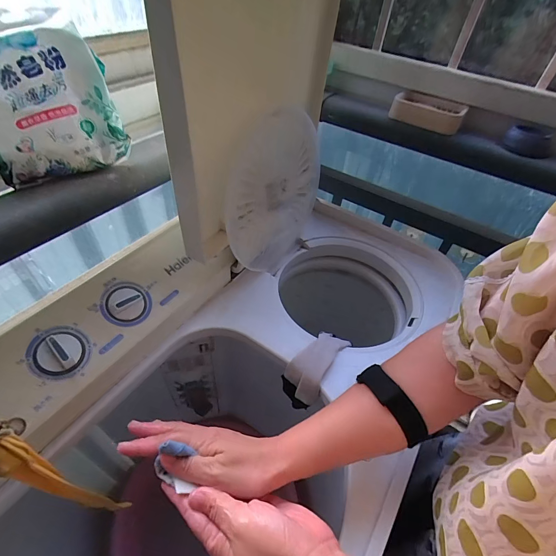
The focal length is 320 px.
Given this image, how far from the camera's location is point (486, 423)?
35.4cm

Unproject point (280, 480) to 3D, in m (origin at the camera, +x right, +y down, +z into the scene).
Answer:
(0.002, 0.179, 0.285)

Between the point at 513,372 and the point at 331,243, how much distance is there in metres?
0.441

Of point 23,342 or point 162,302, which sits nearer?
point 23,342

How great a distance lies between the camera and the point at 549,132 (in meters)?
0.515

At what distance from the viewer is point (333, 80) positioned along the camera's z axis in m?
0.678

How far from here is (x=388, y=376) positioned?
0.311m

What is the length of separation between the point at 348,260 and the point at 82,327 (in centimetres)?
47.9

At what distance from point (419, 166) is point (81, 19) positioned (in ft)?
2.254

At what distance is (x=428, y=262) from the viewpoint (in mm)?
606

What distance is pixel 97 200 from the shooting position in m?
0.369

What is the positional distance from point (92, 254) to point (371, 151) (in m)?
0.745

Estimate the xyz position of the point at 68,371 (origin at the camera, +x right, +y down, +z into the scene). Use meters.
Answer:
(-0.238, 0.105, 0.365)

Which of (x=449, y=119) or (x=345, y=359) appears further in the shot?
(x=449, y=119)

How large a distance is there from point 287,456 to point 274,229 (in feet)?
1.223

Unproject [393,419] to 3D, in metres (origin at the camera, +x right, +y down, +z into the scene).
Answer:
(0.104, 0.127, 0.289)

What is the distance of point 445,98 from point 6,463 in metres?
0.758

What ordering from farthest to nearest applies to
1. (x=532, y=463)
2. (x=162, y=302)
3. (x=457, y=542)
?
(x=162, y=302)
(x=457, y=542)
(x=532, y=463)

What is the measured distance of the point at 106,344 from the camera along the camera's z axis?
1.293ft

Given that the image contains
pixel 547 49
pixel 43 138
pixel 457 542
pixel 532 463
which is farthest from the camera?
pixel 547 49

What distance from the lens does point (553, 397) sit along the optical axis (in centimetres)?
21.1

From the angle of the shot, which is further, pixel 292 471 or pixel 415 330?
pixel 415 330

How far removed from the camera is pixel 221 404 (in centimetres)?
70.6
